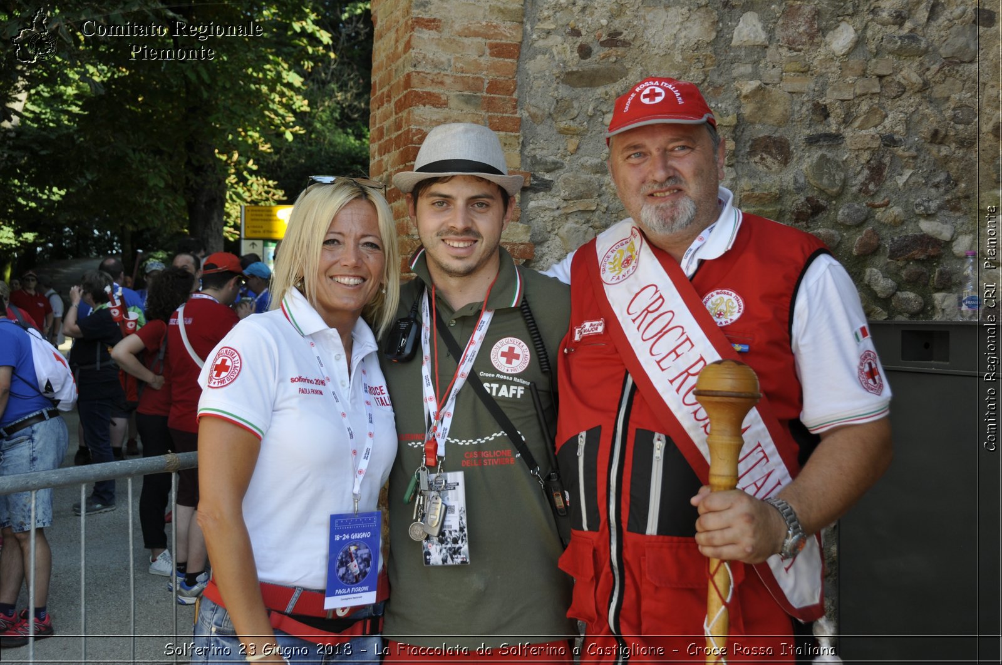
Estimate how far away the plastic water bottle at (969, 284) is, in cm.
392.6
